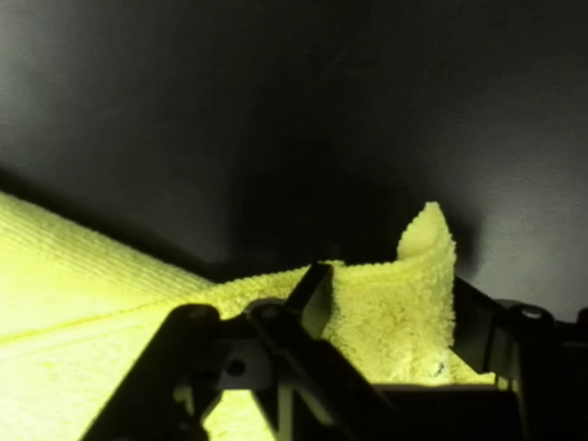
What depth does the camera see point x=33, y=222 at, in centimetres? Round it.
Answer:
The camera is 15 centimetres from point x=33, y=222.
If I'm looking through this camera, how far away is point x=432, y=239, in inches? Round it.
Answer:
Depth: 6 inches.
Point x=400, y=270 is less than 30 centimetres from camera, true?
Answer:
Yes.
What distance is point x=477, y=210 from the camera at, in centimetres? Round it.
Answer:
Estimated at 16 centimetres.
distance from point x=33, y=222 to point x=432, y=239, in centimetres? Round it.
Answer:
13 centimetres or so.
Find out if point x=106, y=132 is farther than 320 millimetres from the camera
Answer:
No.
